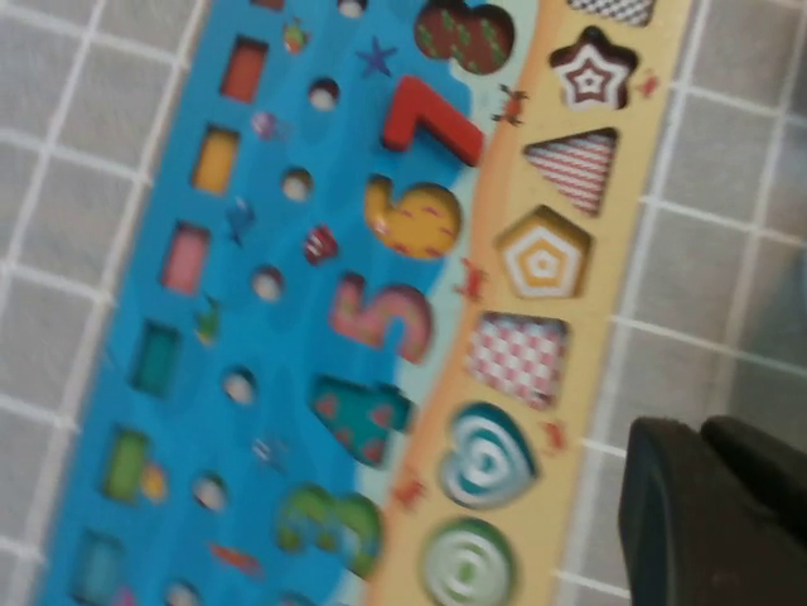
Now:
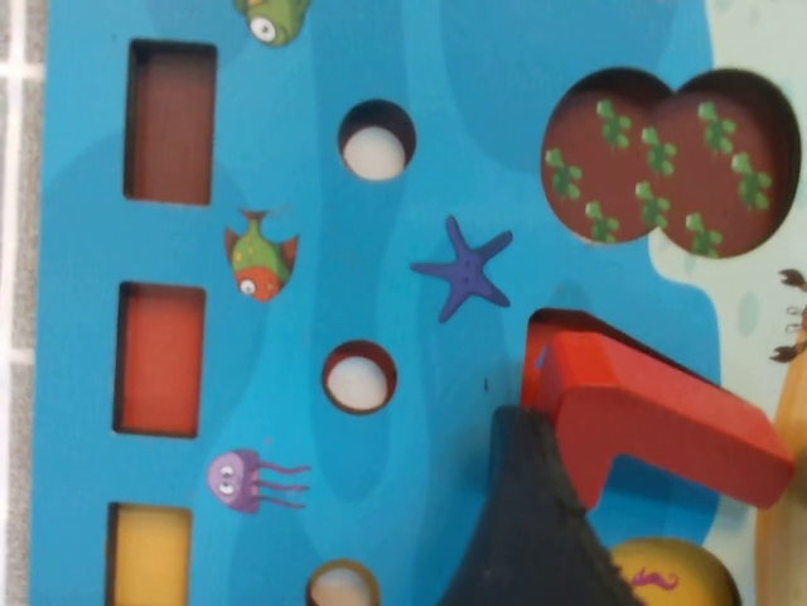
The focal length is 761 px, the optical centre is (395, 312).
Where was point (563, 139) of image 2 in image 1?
[427, 22]
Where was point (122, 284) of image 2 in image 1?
[237, 38]
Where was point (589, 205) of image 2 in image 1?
[431, 47]
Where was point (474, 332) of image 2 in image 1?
[375, 84]
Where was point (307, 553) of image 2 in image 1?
[285, 160]
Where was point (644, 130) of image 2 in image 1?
[459, 25]
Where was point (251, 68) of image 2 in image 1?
out of view
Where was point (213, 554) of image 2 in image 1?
[246, 152]
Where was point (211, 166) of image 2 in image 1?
out of view
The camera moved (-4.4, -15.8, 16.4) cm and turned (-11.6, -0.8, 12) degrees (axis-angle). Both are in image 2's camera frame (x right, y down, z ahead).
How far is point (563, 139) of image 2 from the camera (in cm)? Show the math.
Match in image 1: (427, 22)
Lens distortion: small
Corrected for the turn = (427, 22) rotated by (11.6, 0.8, -12) degrees = (357, -173)
Disparity in y = -173 - 139 = -312 px
Pixels from centre = -173 - 312 = -485 px
Depth = (focal length * move down - pixels from centre * move ahead) / disparity = (761 * (-15.8) - (-485) * 16.4) / (-312) = (-12023.8 - (-7954)) / (-312) = -4069.8 / (-312) = 13.0 cm
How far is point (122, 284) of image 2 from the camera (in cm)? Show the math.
Match in image 1: (237, 38)
Lens distortion: small
Corrected for the turn = (237, 38) rotated by (11.6, 0.8, -12) degrees = (158, -106)
Disparity in y = -106 - 284 = -390 px
Pixels from centre = -106 - 312 = -418 px
Depth = (focal length * move down - pixels from centre * move ahead) / disparity = (761 * (-15.8) - (-418) * 16.4) / (-390) = (-12023.8 - (-6855.2)) / (-390) = -5168.6 / (-390) = 13.3 cm
